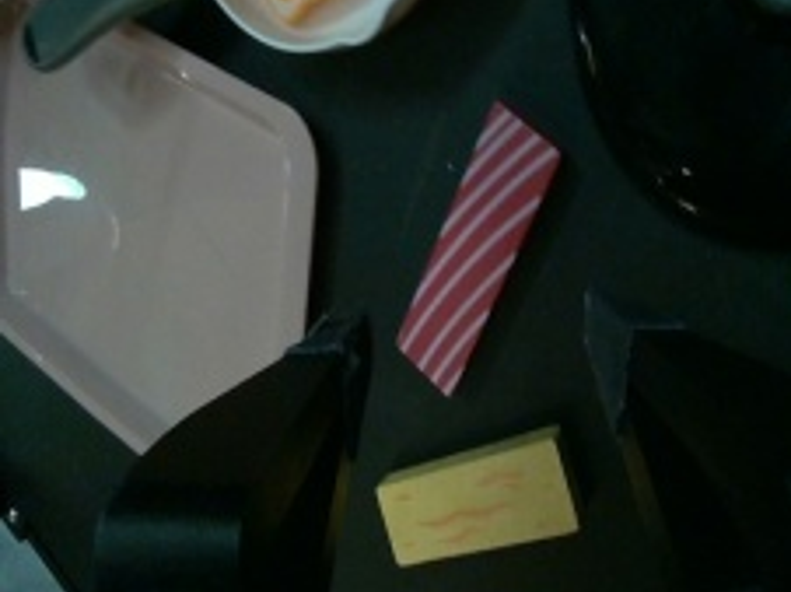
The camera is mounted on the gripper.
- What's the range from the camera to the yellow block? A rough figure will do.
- 0.18 m
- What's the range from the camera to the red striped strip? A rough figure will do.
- 0.17 m
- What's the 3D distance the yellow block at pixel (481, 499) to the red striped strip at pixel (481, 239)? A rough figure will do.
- 0.07 m
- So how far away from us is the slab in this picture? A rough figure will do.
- 0.26 m
